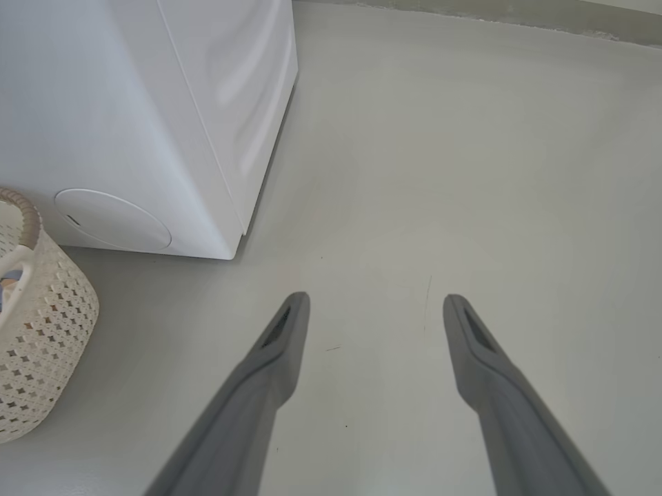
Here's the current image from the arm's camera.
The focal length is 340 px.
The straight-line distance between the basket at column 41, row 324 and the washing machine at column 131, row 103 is 21 cm.
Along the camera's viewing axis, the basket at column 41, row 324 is 30 cm out.
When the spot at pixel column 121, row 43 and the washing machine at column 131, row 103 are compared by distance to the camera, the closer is the spot at pixel column 121, row 43.
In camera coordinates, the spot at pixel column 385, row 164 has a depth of 49 cm.
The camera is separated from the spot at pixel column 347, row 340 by 35 cm.
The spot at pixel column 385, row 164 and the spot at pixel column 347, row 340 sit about 27 cm from each other.
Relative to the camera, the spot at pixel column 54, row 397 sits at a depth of 33 cm.
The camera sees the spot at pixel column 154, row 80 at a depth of 23 cm.
